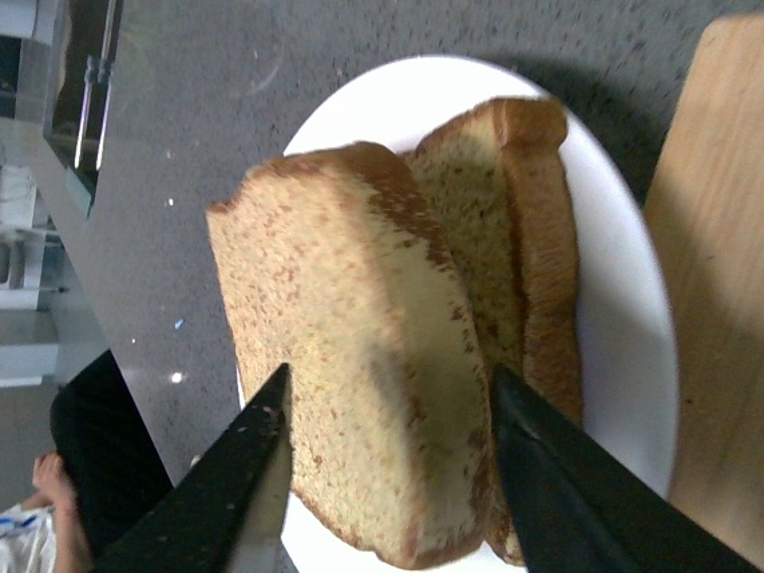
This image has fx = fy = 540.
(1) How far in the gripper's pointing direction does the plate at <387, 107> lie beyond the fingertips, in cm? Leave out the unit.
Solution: 10.9
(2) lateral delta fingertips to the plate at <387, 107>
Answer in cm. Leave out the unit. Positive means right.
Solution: 0.9
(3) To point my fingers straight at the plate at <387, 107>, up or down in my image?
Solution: up
